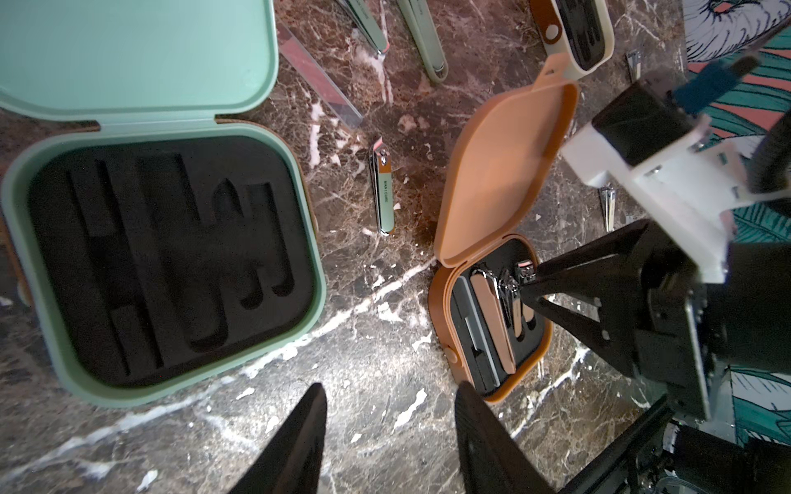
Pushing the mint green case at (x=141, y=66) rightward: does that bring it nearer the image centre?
yes
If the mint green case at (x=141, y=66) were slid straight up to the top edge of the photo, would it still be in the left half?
yes
